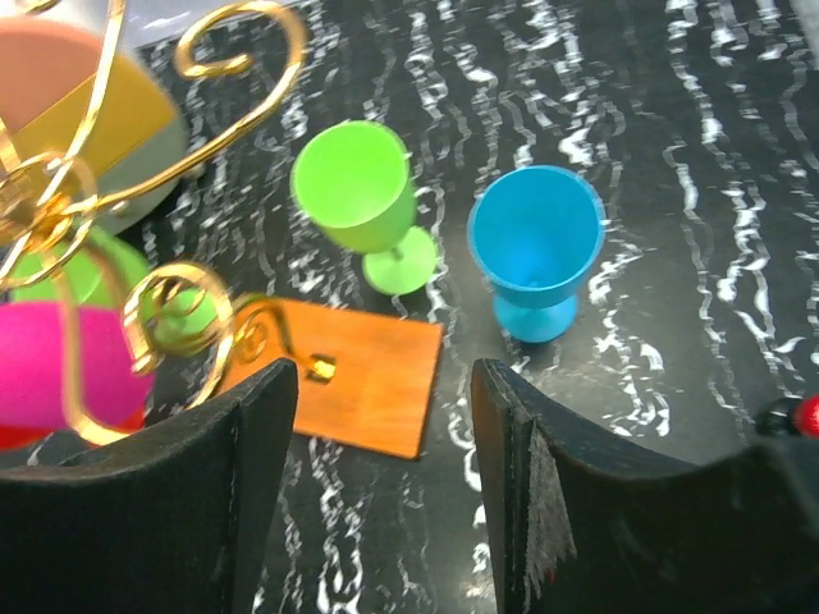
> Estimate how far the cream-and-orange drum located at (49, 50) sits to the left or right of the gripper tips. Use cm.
27 centimeters left.
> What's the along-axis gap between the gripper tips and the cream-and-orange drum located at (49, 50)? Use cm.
That'd be 33 centimeters.
